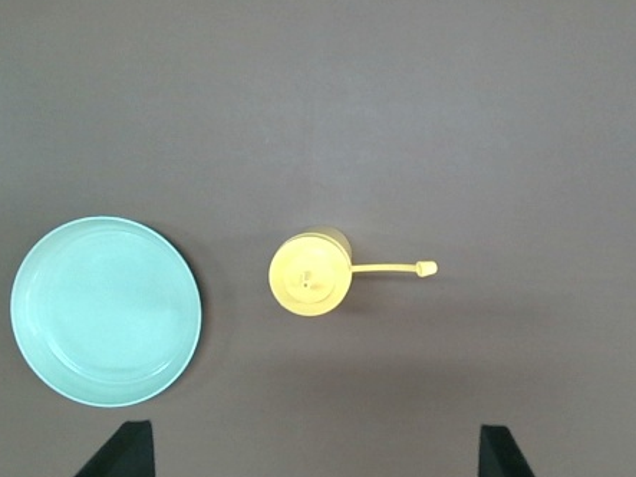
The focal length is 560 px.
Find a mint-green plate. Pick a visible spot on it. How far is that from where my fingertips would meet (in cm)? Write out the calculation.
Where the fingertips would meet: pixel (321, 438), depth ≈ 16.4 cm
Mint-green plate: pixel (104, 299), depth ≈ 58.6 cm
Ahead = object depth − fingertip depth = 58.6 − 16.4 = 42.2 cm
Right of the fingertips ≈ -25.8 cm
Down from the fingertips ≈ 0.7 cm
Distance = √(ahead² + right² + down²) = √(42.2² + (-25.8)² + 0.7²) = 49.5 cm
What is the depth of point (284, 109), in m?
0.576
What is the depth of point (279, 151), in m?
0.579
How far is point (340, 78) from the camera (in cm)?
57.3
